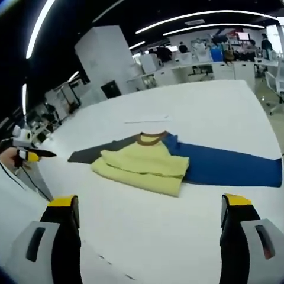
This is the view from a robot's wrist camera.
What's the straight distance from the brown collar near <151, 139> over to the spot at pixel <217, 58>? Round it. -> Around 221 cm, point to point.
Give the depth of the garment near <157, 163> relative to the camera. Round it. -> That's 38 cm.
whats closer to the camera the spot at pixel <189, 104> or the brown collar near <151, 139> -> I'd say the brown collar near <151, 139>.
Let me know the depth of the blue sleeve near <228, 168>. Round it. -> The blue sleeve near <228, 168> sits about 26 cm away.
Is the spot at pixel <134, 160> nearer the camera than the spot at pixel <135, 44>, or is it the reverse? -> That's the spot at pixel <134, 160>.
Depth reading at the spot at pixel <124, 206>? Round it. -> Approximately 31 cm.
How far from the camera would you say the spot at pixel <217, 58> is? Round it. -> Its depth is about 154 cm.
